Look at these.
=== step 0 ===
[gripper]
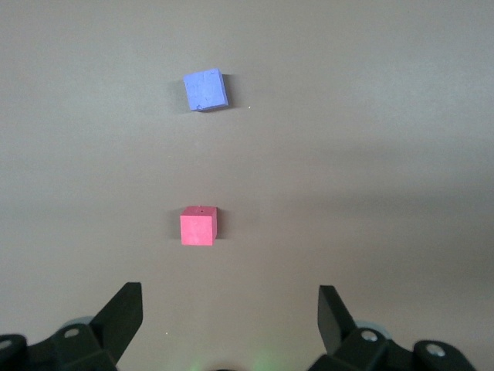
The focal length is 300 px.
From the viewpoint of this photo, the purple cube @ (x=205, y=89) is 50.5 cm away.
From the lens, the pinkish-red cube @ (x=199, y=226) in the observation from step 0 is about 56.0 cm away.
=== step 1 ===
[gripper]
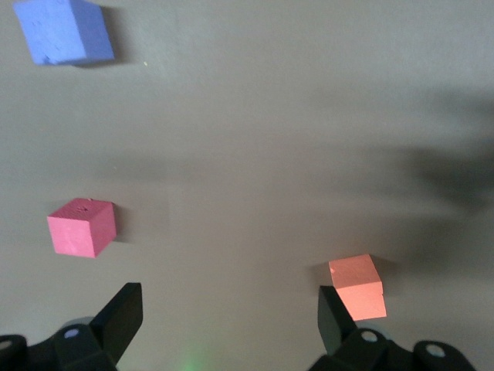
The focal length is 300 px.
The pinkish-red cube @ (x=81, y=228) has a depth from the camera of 39.8 cm.
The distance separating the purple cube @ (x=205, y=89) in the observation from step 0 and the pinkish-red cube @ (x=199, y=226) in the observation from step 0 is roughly 24.5 cm.
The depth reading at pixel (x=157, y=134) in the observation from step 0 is 58.1 cm.
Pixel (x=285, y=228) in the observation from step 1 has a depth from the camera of 43.1 cm.
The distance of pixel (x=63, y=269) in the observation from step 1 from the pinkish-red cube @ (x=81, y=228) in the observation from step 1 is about 16.3 cm.
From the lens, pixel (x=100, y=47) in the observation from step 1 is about 33.7 cm away.
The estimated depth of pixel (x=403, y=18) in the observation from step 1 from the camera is 32.1 cm.
